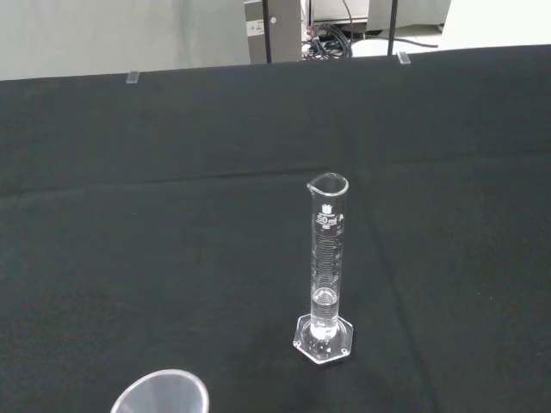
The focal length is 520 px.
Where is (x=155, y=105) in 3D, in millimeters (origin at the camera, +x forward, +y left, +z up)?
(891, 207, 173)

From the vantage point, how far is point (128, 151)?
79.1 centimetres

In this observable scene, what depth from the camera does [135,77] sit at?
969 mm

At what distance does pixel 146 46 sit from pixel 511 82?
1426mm

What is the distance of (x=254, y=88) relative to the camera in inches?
36.55

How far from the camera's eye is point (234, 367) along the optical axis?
1.668 feet

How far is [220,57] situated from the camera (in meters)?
2.092

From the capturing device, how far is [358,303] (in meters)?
0.564

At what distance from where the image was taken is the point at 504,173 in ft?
2.391

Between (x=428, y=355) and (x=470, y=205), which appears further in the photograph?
(x=470, y=205)

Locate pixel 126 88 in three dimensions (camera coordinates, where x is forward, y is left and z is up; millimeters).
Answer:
(940, 270, 213)

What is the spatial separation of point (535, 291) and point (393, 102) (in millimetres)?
416

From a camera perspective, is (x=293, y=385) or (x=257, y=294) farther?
(x=257, y=294)

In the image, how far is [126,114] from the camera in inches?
34.42

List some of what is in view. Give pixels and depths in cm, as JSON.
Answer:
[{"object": "graduated cylinder", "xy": [327, 275], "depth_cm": 45.8}]

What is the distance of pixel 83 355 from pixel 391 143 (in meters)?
0.511

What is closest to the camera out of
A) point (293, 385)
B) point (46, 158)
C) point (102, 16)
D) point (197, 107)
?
point (293, 385)

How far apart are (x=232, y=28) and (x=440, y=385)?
70.90 inches
